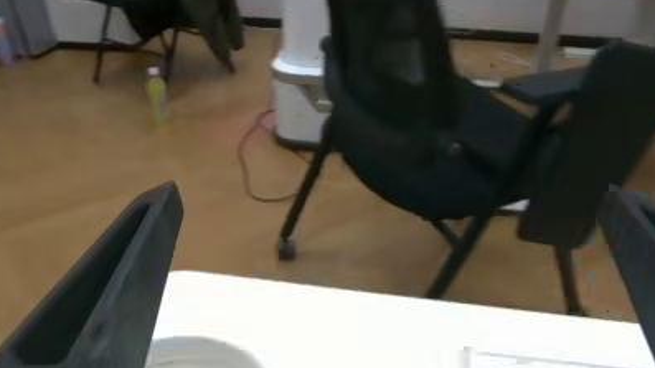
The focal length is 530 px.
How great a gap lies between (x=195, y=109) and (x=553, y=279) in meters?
1.50

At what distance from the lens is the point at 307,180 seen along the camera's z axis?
1340 mm

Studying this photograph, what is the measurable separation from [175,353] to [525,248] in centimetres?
140.9

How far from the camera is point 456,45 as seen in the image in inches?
114.20

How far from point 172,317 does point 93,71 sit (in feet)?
8.14

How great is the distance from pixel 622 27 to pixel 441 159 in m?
2.59

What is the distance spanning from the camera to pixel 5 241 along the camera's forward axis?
150.5 cm

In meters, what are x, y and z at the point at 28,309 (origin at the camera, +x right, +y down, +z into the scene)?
(-0.717, 0.303, 1.285)

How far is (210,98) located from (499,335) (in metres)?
2.11

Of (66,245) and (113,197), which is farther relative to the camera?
(113,197)

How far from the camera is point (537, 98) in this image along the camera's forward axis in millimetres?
717

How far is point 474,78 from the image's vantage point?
2509 millimetres

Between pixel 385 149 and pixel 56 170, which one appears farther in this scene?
pixel 56 170

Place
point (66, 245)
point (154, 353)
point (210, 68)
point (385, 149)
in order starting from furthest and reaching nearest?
point (210, 68) > point (66, 245) > point (385, 149) > point (154, 353)

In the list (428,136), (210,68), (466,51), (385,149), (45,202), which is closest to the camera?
(428,136)

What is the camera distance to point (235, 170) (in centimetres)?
180.1

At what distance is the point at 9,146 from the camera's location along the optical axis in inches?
76.62

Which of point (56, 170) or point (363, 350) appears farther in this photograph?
point (56, 170)

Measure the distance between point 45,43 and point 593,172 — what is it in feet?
8.86

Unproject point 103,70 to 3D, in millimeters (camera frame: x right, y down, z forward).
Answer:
(-1032, -521, 2539)

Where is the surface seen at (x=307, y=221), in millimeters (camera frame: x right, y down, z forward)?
(-56, 113, 1567)

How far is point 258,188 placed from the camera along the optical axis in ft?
5.62

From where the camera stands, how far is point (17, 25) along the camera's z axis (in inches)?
101.79
